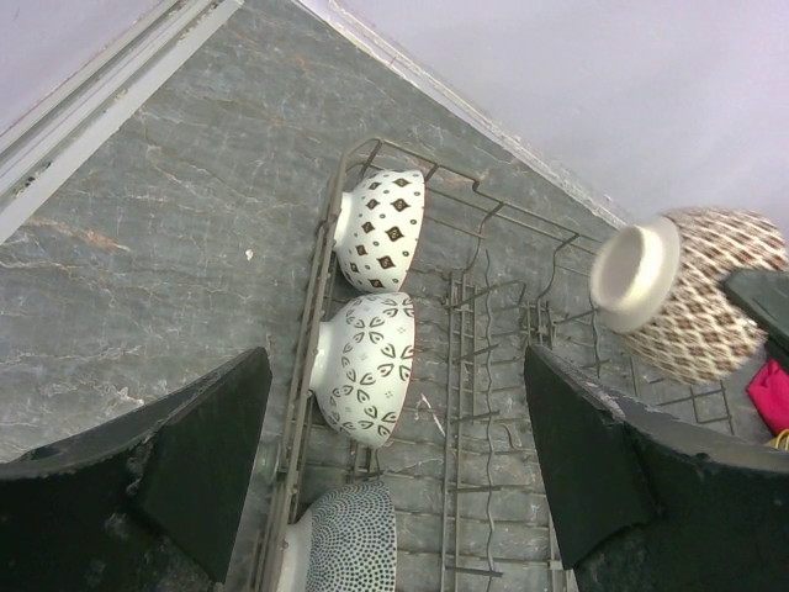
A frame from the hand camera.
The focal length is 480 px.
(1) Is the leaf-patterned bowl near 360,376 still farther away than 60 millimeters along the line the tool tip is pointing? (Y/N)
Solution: Y
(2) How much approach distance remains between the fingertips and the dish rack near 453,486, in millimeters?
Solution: 60 millimeters
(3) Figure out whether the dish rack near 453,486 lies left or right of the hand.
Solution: right
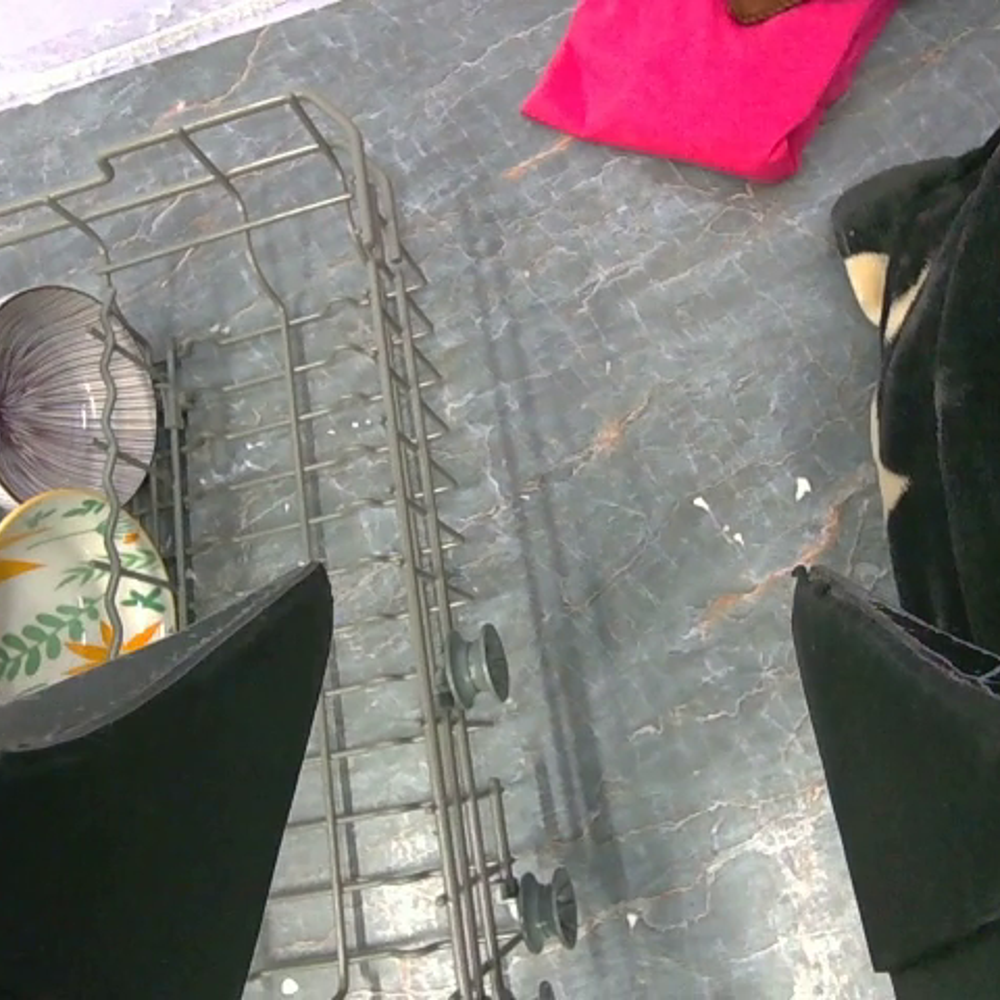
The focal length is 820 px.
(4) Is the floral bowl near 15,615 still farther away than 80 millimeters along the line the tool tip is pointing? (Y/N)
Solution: Y
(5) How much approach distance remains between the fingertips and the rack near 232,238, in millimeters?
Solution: 340 millimeters
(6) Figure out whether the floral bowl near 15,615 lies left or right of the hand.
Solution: left
